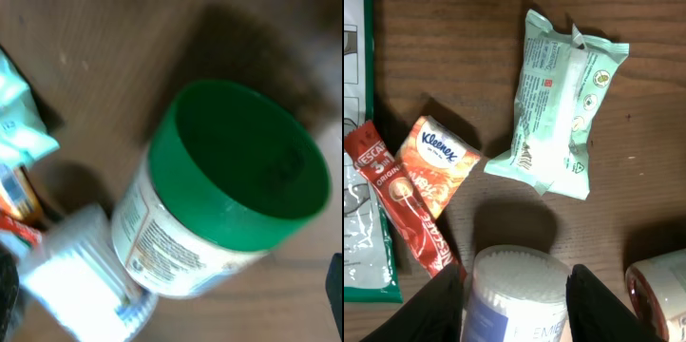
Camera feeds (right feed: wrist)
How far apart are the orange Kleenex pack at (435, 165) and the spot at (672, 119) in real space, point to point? They're about 203 mm apart.
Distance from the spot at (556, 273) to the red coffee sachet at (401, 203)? About 129 mm apart.
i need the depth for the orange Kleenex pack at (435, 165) 225 mm, roughly.
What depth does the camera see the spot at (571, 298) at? Around 90 mm.
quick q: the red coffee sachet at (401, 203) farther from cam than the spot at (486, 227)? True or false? false
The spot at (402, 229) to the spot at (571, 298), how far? I'd say 173 mm.
